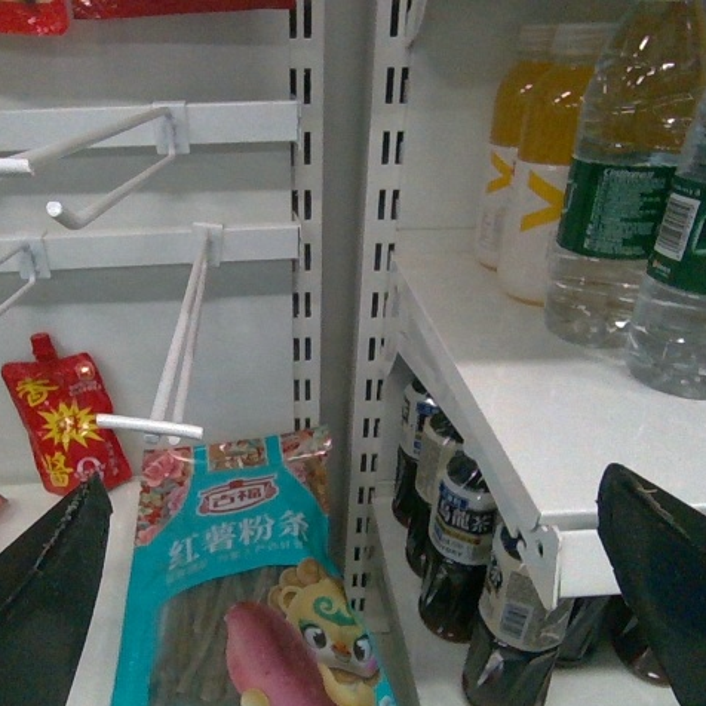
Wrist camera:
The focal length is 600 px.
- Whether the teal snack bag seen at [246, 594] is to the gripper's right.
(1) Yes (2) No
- (2) No
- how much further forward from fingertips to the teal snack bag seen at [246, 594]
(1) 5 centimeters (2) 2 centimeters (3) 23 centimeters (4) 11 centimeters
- (3) 23 centimeters
